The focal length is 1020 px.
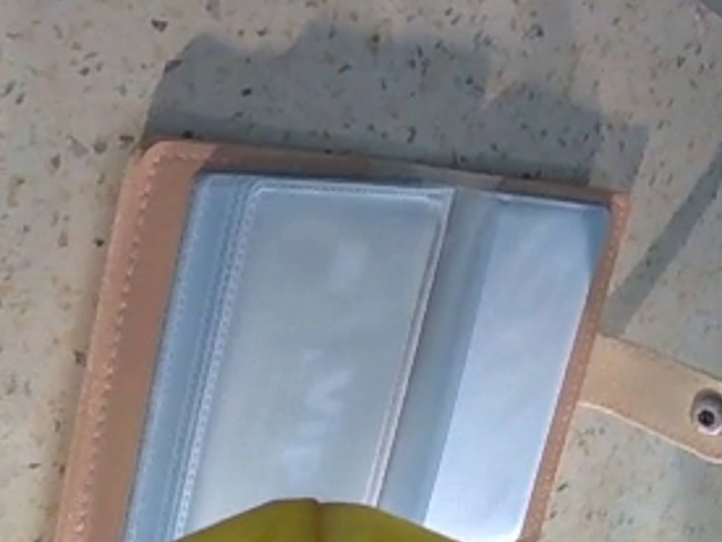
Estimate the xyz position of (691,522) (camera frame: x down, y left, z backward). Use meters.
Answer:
(0.094, -0.125, -0.402)

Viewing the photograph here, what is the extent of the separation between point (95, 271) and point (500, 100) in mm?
108

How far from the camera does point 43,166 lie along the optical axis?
159mm

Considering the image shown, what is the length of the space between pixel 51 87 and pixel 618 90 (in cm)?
16.5

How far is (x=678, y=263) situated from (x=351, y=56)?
0.168 meters

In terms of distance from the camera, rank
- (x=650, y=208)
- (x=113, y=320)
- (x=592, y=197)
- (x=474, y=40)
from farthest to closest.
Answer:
(x=650, y=208), (x=592, y=197), (x=474, y=40), (x=113, y=320)

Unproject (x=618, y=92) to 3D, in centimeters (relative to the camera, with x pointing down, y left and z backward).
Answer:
(-4.7, -6.8, -27.1)

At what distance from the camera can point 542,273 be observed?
254 mm

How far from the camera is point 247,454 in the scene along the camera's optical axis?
198 millimetres

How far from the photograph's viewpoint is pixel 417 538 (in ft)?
0.271

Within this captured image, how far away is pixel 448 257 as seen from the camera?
0.222m

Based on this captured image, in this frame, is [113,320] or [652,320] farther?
[652,320]

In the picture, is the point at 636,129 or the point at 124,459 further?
the point at 636,129

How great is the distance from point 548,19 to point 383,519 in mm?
178

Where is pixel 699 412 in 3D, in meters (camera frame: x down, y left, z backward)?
(0.037, -0.091, -0.282)

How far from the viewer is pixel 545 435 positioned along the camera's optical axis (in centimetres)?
28.1

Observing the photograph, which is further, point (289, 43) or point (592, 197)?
point (592, 197)

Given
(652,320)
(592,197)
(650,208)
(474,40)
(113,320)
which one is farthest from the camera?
(652,320)

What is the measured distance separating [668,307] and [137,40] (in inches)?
8.69

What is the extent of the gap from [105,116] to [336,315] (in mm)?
63

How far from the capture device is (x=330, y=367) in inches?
8.14

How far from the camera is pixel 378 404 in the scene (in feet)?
0.726

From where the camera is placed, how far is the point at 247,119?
0.185 meters
